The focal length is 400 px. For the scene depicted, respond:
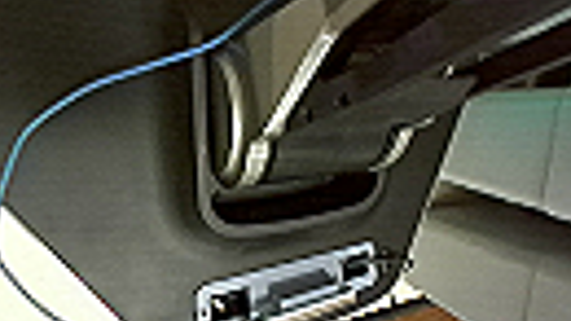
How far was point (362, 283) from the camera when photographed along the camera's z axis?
0.472 meters

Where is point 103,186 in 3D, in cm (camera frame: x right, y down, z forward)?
(-14.8, 2.2, 33.0)

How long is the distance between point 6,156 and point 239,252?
20.3 cm

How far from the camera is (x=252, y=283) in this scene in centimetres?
40.0

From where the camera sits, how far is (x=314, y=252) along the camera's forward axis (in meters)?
0.440

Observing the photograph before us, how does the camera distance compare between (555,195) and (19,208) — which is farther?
(555,195)

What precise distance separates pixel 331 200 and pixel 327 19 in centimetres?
26.3

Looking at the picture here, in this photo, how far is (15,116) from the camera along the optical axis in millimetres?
303

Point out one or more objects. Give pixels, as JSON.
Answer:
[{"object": "blue cable", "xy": [54, 112]}]

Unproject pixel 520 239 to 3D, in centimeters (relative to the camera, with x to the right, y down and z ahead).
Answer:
(46.1, 15.5, 75.7)

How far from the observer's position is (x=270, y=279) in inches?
16.19

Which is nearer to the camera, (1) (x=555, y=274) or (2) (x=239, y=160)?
(2) (x=239, y=160)

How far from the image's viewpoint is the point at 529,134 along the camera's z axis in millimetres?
674

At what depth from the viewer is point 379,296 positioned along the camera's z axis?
19.20 inches

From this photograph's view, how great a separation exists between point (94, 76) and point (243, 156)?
0.439 feet

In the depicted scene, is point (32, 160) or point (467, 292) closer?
point (32, 160)

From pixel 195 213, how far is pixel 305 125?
0.462ft

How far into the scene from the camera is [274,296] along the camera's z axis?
0.405 meters
